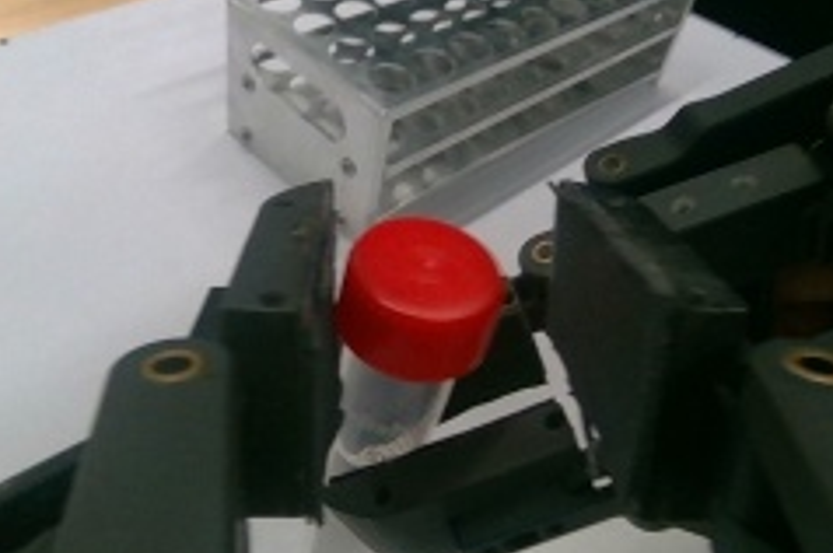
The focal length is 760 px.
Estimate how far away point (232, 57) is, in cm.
34.7
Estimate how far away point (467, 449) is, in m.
0.112
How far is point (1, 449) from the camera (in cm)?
24.8
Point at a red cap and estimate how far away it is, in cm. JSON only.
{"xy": [421, 285], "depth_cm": 9.6}
